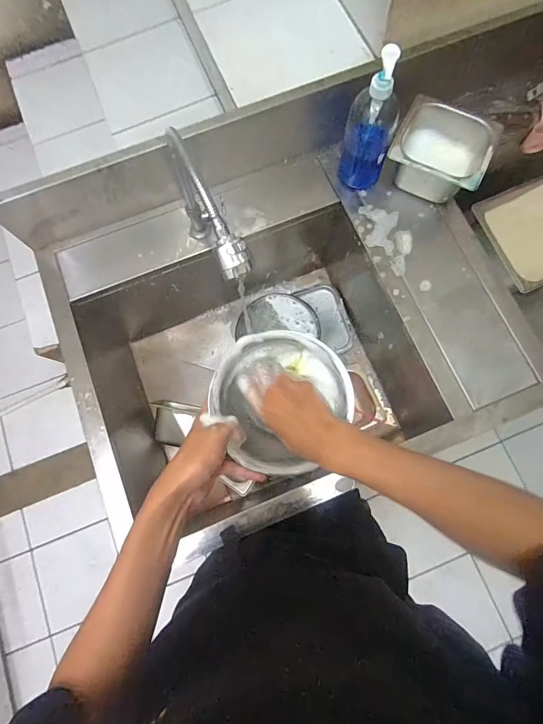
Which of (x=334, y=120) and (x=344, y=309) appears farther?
(x=344, y=309)

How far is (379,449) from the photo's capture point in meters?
0.395

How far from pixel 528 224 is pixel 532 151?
24.7cm

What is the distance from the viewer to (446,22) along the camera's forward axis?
2.267 ft

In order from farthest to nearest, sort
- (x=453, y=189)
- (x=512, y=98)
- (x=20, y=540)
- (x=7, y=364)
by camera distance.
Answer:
(x=7, y=364) > (x=20, y=540) > (x=512, y=98) > (x=453, y=189)

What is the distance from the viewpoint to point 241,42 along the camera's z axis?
798mm

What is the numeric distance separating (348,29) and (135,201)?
56.9cm

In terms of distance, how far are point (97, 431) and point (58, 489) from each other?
1105 millimetres

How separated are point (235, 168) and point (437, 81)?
0.604 metres

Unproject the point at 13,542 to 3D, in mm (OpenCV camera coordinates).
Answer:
(-1005, 702, 1428)

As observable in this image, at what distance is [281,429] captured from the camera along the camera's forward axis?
43.6 cm

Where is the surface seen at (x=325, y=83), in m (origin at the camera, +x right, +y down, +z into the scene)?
(0.102, -0.521, 0.688)

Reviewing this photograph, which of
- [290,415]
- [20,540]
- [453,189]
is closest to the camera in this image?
[290,415]

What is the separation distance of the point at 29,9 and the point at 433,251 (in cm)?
161.8

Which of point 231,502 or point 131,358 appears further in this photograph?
point 131,358

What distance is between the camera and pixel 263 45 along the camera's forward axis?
795 mm

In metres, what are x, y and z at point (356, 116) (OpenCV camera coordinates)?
(0.158, -0.455, 0.681)

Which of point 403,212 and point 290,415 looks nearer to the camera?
point 290,415

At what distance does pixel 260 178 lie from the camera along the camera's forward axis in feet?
2.733

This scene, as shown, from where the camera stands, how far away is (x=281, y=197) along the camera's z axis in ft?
2.696

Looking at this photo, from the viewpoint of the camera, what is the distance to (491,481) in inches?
13.09

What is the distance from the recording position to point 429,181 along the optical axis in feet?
2.428

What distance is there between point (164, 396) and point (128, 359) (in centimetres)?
14.4
